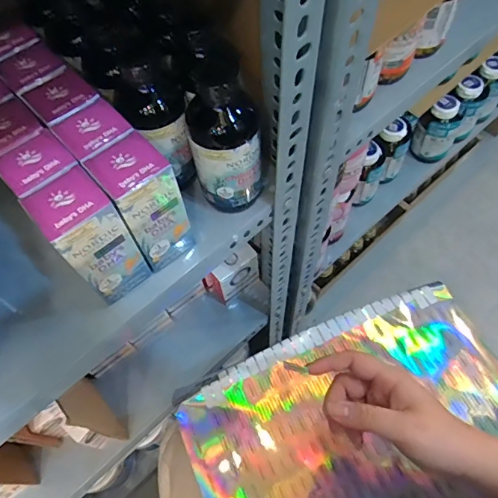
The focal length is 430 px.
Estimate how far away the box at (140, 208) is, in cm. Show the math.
Edge pixels: (113, 145), (185, 252)
True size: about 10.5 cm
Size in pixels = sqrt((185 - 113)^2 + (252 - 145)^2) = 129 px
Depth = focal length * true size / size in pixels = 430 * 10.5 / 129 = 35.0 cm
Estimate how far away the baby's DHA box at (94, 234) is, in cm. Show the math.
Edge pixels: (50, 182), (133, 289)
True size: about 10.5 cm
Size in pixels = sqrt((133 - 50)^2 + (289 - 182)^2) = 135 px
Depth = focal length * true size / size in pixels = 430 * 10.5 / 135 = 33.4 cm
